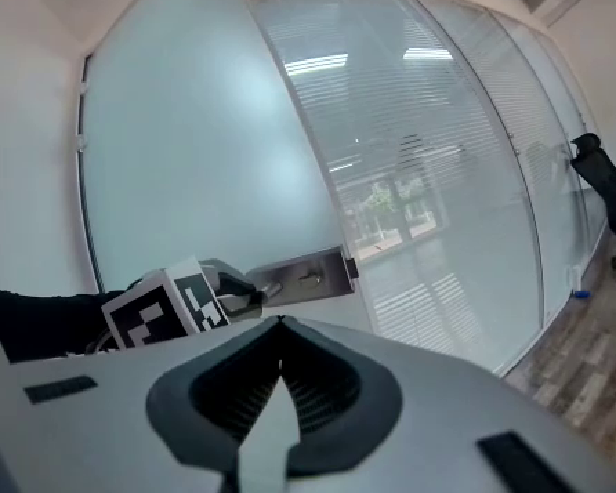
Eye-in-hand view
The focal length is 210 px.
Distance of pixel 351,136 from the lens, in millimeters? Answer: 696 mm
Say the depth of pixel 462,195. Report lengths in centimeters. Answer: 78.1 cm
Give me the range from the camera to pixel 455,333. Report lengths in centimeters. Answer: 80.4 cm
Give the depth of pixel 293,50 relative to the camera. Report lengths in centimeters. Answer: 64.2 cm
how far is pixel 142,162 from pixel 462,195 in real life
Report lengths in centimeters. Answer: 128.9 cm
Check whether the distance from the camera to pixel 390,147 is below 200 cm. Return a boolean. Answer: True
